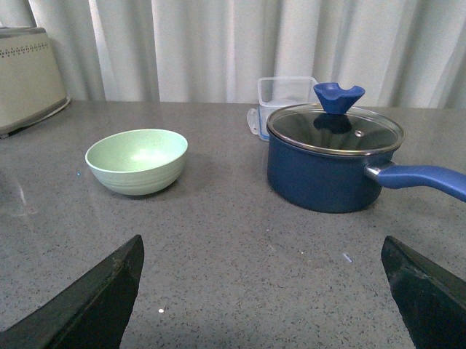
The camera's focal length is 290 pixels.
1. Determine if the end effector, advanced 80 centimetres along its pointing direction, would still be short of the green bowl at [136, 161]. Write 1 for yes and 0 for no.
0
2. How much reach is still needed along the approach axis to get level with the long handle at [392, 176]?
Approximately 18.2 centimetres.
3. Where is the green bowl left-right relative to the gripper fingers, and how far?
15.9 centimetres to the left or so.
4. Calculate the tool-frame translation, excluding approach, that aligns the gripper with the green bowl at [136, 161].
The sideways and vertical offset from the gripper's axis to the green bowl at [136, 161] is 15.9 centimetres to the left and 13.3 centimetres down.
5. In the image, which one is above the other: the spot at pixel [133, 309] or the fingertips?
The fingertips appear above the spot at pixel [133, 309] in the image.
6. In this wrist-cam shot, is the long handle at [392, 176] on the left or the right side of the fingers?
The answer is right.
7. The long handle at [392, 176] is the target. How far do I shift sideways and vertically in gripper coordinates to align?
It's 15.5 centimetres to the right and 7.7 centimetres down in the gripper's frame.
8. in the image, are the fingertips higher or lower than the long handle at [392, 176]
The fingertips are lower in the image.
